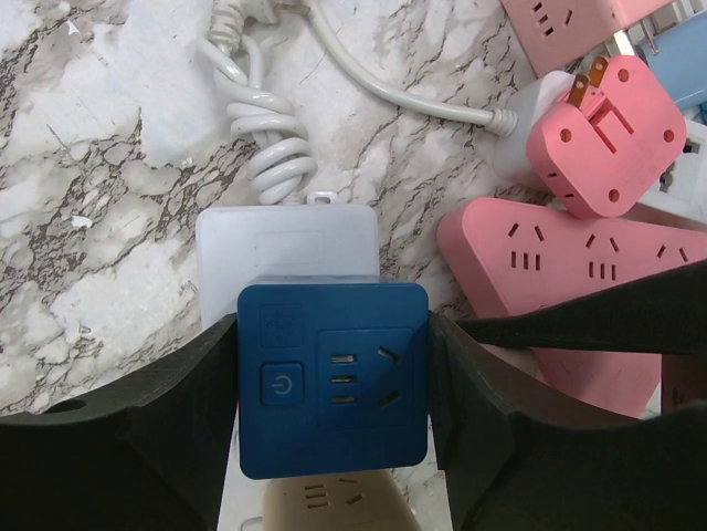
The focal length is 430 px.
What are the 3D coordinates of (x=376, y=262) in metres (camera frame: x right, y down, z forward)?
(0.008, -0.004, 0.193)

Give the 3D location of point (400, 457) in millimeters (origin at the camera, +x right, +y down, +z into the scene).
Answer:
(14, 59, 136)

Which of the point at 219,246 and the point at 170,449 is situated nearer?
the point at 170,449

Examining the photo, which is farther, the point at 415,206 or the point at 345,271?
the point at 415,206

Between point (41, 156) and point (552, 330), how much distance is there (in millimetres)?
224

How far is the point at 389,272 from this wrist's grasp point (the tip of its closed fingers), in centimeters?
8.2

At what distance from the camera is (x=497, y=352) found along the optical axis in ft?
0.539

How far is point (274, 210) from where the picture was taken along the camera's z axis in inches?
7.23

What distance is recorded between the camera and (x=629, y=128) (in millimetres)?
197

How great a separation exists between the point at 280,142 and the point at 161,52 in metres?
0.074

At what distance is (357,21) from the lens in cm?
21.5

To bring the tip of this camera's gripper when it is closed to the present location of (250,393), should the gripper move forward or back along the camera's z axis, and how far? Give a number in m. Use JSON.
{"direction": "back", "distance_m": 0.022}

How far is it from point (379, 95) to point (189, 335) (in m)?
0.151

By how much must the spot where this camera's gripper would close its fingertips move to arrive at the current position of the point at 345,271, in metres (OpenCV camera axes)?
(0.001, -0.018, 0.040)

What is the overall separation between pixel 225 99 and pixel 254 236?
0.243 ft

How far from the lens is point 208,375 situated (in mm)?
107

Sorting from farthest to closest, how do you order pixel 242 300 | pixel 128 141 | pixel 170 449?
pixel 128 141, pixel 242 300, pixel 170 449

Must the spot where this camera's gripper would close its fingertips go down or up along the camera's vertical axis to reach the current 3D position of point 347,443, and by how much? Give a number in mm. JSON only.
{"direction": "down", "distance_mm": 34}

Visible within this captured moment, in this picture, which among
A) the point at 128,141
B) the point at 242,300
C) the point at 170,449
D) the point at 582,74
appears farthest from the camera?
the point at 128,141

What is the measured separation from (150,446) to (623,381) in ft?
0.688

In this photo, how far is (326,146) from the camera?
0.216 metres

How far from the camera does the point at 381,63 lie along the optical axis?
21.9 centimetres

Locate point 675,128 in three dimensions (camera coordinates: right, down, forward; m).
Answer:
(0.149, -0.066, 0.201)

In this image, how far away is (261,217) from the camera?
0.183m

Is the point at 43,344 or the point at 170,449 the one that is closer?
the point at 170,449

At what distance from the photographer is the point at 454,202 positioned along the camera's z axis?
0.230 meters

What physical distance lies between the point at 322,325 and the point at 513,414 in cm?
7.1
